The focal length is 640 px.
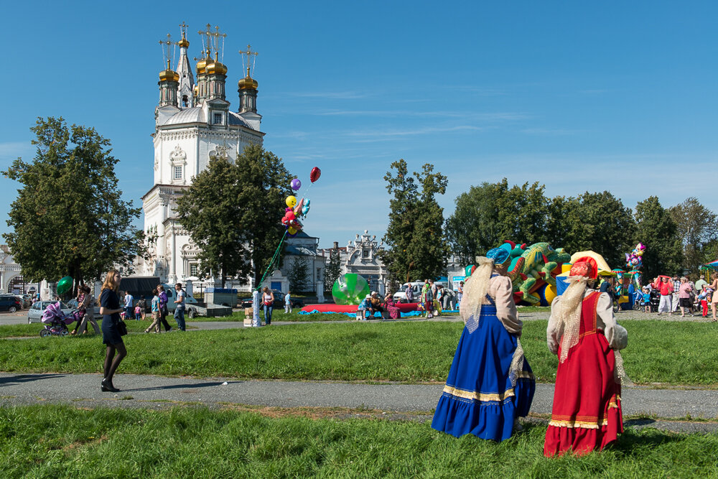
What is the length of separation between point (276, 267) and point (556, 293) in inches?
925

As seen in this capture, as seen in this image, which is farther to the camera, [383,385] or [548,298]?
[548,298]

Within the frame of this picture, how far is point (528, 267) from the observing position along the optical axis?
3088cm

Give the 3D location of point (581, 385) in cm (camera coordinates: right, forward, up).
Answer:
(189, 541, -124)

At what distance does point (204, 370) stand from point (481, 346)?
6.30m

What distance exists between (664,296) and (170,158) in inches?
2381

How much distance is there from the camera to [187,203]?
49.2m

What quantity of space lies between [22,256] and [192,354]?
34616mm

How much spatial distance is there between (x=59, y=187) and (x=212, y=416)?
128 ft

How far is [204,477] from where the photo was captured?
509 cm

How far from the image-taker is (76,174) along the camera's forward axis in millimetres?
41938

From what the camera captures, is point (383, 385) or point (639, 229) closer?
point (383, 385)

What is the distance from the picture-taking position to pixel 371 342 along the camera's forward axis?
1365cm

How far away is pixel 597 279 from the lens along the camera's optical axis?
19.6 ft

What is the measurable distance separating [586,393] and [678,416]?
2568 mm

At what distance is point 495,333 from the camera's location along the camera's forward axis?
6.13 meters

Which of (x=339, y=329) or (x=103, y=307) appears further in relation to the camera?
(x=339, y=329)

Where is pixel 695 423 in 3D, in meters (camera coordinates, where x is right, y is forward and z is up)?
(3.56, 6.75, -1.95)

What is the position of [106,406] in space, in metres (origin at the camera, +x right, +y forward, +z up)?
(-3.06, 7.73, -2.03)

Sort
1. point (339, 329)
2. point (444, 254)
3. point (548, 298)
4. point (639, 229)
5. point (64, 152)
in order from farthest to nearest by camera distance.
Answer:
point (639, 229) → point (444, 254) → point (64, 152) → point (548, 298) → point (339, 329)

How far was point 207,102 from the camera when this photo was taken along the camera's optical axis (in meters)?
74.3

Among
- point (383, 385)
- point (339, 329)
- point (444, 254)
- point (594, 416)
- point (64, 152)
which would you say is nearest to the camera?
point (594, 416)

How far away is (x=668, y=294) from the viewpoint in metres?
28.1
